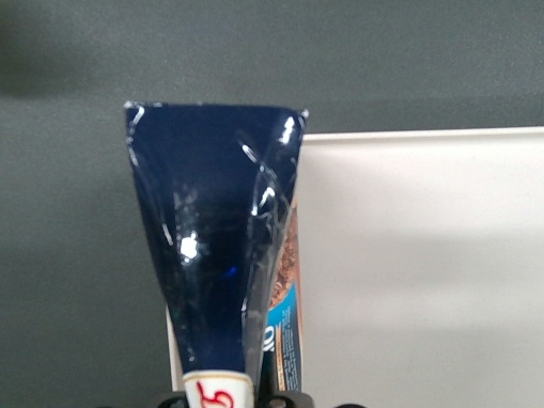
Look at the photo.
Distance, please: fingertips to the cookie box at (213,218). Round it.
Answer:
About 9cm
